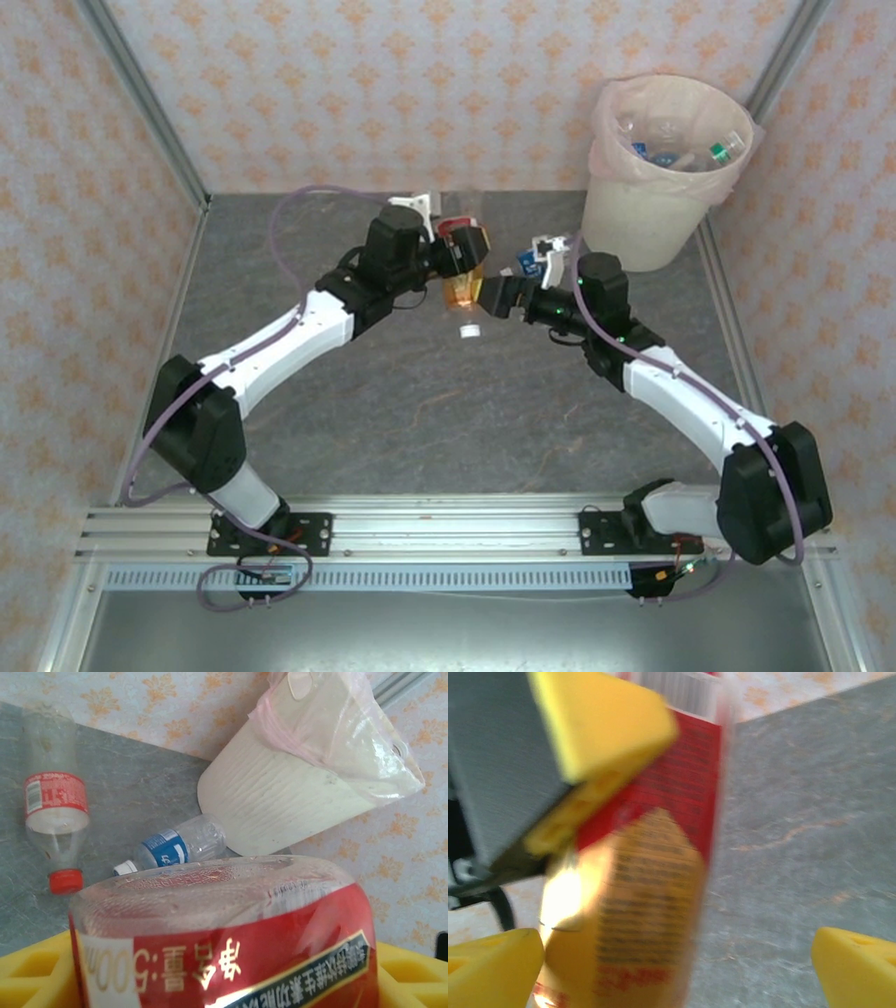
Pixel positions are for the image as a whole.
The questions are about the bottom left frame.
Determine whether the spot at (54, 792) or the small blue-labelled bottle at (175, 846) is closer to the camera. spot at (54, 792)
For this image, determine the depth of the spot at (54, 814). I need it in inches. 11.1
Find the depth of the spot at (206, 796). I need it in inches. 19.7
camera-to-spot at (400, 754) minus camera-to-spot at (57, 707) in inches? 2.6
